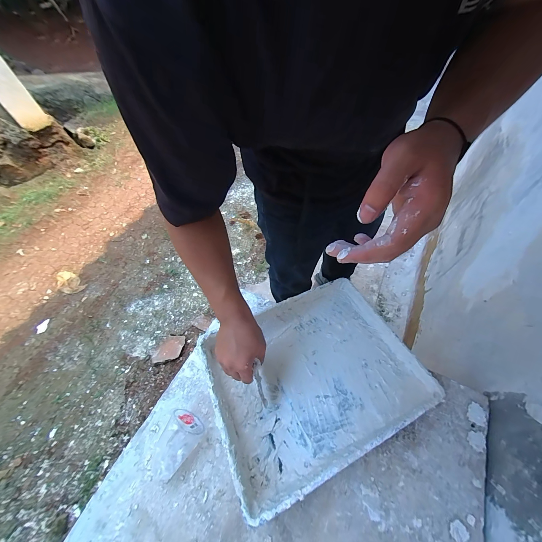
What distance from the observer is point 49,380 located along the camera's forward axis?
1116mm

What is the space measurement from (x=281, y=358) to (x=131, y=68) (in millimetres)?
452

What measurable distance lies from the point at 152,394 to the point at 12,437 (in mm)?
585

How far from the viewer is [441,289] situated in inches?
31.45

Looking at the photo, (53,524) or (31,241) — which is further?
(31,241)

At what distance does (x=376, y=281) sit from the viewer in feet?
3.754

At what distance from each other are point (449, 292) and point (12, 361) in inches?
77.52

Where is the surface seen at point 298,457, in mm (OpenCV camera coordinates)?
(45, 308, 383)

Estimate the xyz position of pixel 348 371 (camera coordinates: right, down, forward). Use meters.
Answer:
(0.147, 0.191, 0.439)

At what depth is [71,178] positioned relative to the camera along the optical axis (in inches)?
79.00

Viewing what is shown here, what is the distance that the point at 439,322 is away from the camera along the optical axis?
28.10 inches

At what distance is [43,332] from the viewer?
1.253m

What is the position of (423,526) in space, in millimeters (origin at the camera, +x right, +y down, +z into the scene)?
(220, 368, 334)

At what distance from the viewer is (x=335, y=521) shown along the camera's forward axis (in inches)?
13.64

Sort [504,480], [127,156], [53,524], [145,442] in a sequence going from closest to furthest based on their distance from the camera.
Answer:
[504,480] < [145,442] < [53,524] < [127,156]

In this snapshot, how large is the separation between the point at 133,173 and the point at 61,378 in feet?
5.390

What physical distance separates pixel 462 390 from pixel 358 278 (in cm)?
77.1

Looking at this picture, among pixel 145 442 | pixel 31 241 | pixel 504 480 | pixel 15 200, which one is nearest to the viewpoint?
pixel 504 480

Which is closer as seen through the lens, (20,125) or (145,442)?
(145,442)

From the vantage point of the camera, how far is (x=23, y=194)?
188.9 cm

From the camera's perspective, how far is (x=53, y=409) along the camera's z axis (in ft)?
3.434

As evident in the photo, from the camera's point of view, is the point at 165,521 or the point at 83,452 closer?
the point at 165,521

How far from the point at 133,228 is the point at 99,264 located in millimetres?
339
